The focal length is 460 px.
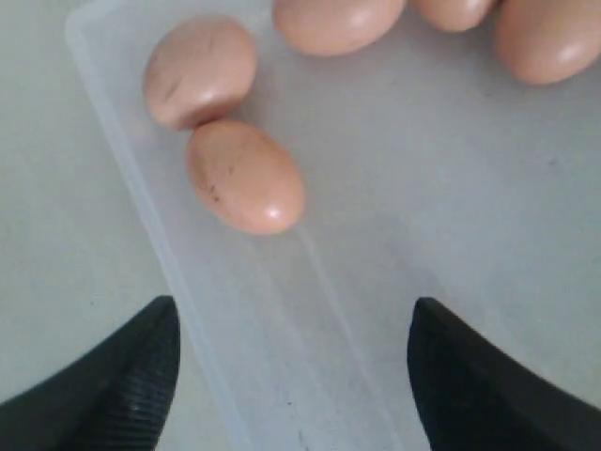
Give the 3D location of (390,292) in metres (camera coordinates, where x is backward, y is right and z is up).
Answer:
(-0.216, 0.043, -0.040)

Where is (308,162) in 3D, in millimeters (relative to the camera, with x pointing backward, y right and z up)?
(-227, 5, 22)

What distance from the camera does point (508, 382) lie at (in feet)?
0.262

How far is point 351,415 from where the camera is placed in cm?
21.5

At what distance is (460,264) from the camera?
0.212m

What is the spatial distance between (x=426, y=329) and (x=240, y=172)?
0.343 ft

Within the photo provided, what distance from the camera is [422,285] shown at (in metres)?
0.214

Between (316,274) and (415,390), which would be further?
(316,274)

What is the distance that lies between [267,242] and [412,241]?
2.74 inches

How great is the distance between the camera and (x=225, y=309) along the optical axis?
9.00 inches

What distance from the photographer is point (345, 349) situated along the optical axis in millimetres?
217

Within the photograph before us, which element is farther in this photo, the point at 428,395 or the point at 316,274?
the point at 316,274

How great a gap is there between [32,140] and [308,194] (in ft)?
0.512

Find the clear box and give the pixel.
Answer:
(131, 160)

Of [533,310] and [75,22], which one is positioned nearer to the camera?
[533,310]

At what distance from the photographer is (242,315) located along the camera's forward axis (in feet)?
0.744

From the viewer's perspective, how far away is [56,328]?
243 mm

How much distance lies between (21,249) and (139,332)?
19.4cm
